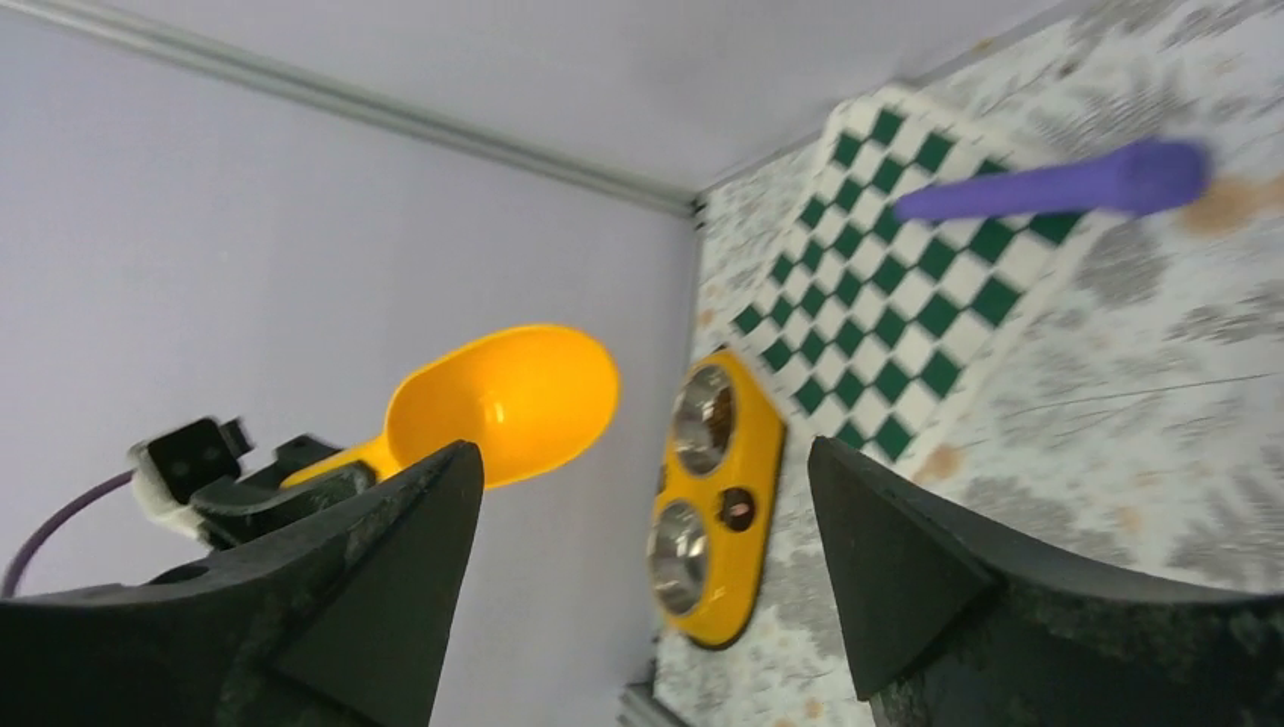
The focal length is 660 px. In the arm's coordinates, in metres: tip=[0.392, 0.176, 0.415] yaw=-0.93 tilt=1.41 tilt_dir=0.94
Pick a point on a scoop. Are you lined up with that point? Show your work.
Scoop: at (509, 400)
Where the gripper would land if it went straight down: right of the picture
Error right in the picture: about -0.127 m
Error up in the picture: about 0.050 m
Picture right, in the arm's axes = (cos(yaw), sin(yaw)) = (cos(-0.93), sin(-0.93)) = (0.598, -0.802)
Picture up, in the arm's axes = (-sin(yaw), cos(yaw)) = (0.802, 0.598)
Move = error right * picture right + error up * picture up = -0.127 * (0.598, -0.802) + 0.050 * (0.802, 0.598) = (-0.036, 0.132) m
Target = tip + move = (0.392, 0.176) + (-0.036, 0.132) = (0.356, 0.308) m
Distance to move = sqrt((-0.036)^2 + 0.132^2) = 0.137 m
Lined up (within 0.02 m)? 0.137 >= 0.02, so no
